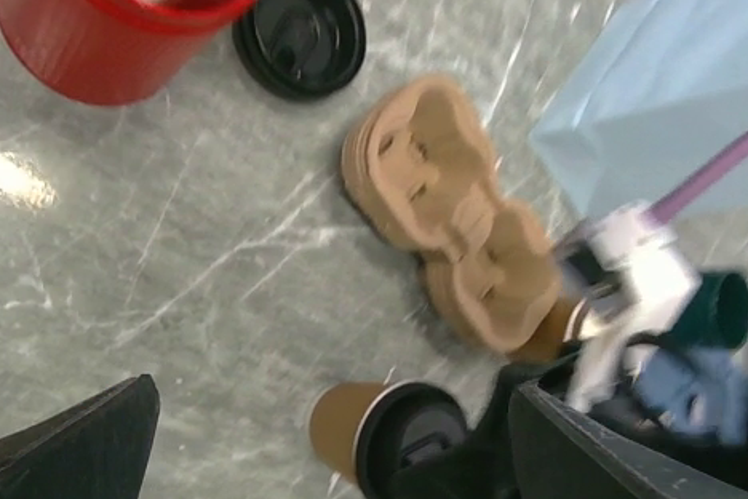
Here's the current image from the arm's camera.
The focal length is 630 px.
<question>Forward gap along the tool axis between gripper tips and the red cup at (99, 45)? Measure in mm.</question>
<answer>about 199 mm</answer>
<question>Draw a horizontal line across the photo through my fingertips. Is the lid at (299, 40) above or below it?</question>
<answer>above</answer>
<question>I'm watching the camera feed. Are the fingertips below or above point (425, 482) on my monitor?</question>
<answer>above</answer>
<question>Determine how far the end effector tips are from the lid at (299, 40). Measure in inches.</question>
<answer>about 13.8 in</answer>
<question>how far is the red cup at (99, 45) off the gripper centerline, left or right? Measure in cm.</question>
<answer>left: 11.6 cm</answer>
